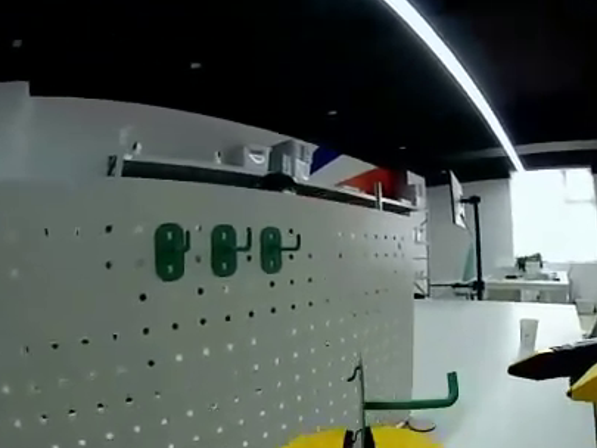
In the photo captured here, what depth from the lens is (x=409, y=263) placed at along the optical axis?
0.49 metres

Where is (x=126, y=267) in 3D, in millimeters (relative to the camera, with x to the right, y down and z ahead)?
(-132, 26, 210)

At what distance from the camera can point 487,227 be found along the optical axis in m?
4.80

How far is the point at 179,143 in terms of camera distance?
2.71m

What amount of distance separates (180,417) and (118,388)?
62 mm

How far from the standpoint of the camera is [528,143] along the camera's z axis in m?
3.89

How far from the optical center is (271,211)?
310mm

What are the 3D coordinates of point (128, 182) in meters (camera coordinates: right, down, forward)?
(-0.132, -0.038, 0.217)

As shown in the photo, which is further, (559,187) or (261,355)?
(559,187)

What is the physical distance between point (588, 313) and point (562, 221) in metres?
1.71

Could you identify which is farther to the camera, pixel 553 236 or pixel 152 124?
pixel 553 236

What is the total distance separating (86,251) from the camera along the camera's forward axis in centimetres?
18.9

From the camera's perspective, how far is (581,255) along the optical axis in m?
3.68

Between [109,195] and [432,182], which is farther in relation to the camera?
[432,182]

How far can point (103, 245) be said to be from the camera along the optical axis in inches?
7.84

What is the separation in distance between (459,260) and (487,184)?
61.17 inches

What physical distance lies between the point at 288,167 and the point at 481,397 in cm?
263.3

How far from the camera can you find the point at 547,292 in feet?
9.18

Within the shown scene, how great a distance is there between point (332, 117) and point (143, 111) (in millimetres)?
2084

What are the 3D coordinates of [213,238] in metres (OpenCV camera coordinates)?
(-0.074, 0.010, 0.263)

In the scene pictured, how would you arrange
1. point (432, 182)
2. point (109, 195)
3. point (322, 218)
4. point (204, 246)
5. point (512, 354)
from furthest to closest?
point (432, 182) > point (512, 354) > point (322, 218) > point (204, 246) > point (109, 195)

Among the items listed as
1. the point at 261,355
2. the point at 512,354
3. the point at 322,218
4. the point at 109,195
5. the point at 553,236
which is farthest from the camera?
the point at 553,236

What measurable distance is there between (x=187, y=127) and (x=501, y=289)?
3.76m
